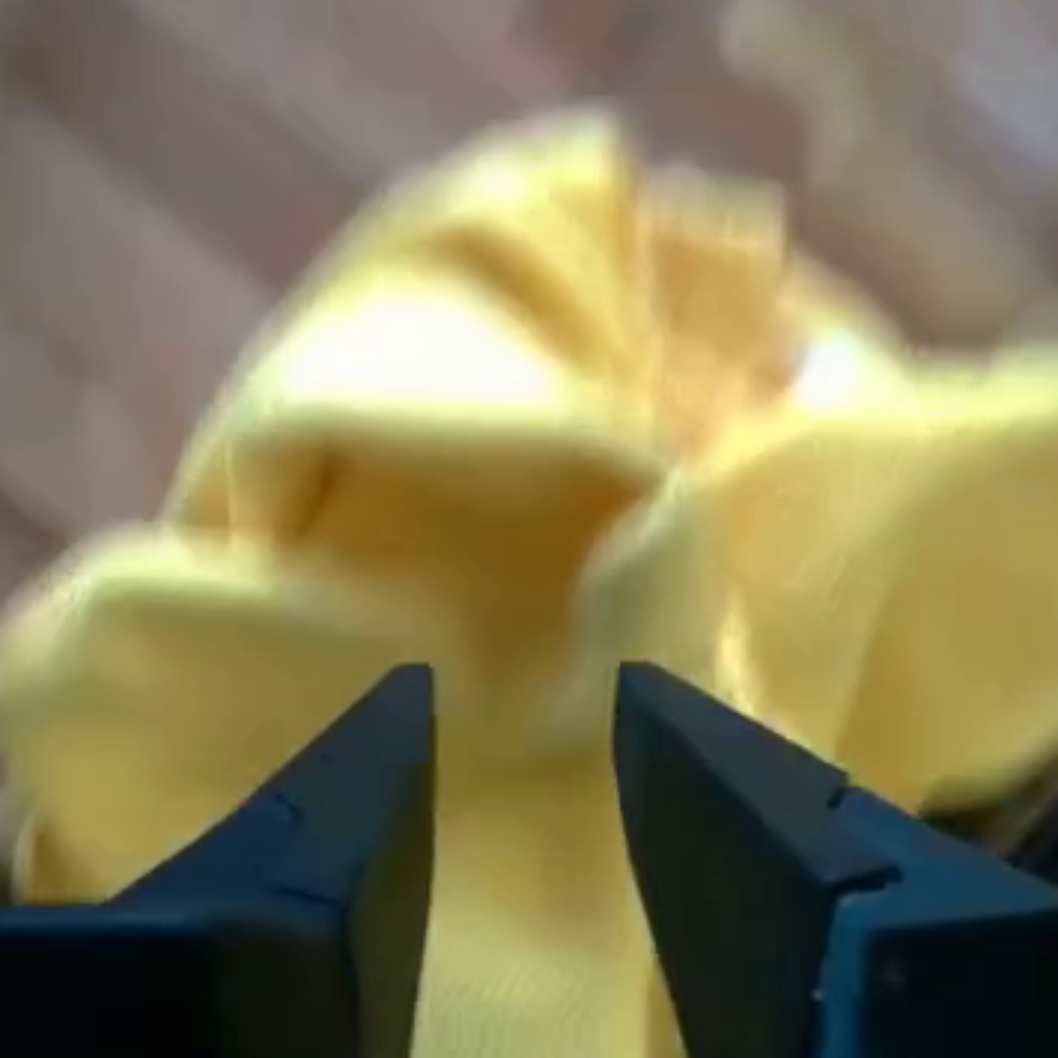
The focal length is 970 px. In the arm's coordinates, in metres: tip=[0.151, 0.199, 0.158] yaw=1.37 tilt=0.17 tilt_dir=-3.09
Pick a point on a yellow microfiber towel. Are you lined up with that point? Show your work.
Yellow microfiber towel: at (895, 496)
Going straight down, the gripper lands at: (513, 488)
Error right in the image ≈ 0.063 m
Error up in the image ≈ 0.014 m
Image right, in the arm's axes = (cos(yaw), sin(yaw)) = (cos(1.37), sin(1.37)) = (0.199, 0.980)
Image up, in the arm's axes = (-sin(yaw), cos(yaw)) = (-0.980, 0.199)
Move = error right * image right + error up * image up = 0.063 * (0.199, 0.980) + 0.014 * (-0.980, 0.199) = (-0.001, 0.065) m
New position = tip + move = (0.151, 0.199) + (-0.001, 0.065) = (0.150, 0.264) m
Distance to move = sqrt((-0.001)^2 + 0.065^2) = 0.065 m
Lined up (within 0.02 m)? 0.065 >= 0.02, so no
